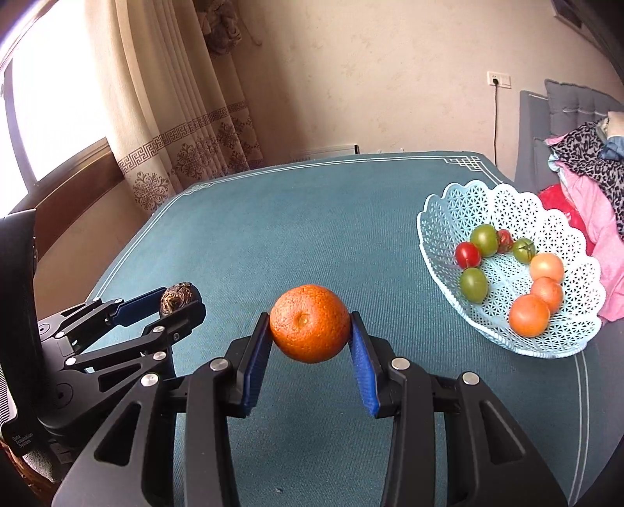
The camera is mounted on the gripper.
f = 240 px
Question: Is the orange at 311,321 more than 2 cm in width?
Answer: yes

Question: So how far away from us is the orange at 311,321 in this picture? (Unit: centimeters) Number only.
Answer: 9.8

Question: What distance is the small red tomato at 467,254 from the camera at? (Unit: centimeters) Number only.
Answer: 19.3

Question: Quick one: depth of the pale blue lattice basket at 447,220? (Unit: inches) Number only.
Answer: 8.7

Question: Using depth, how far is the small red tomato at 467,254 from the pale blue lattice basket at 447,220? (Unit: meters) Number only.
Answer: 0.045

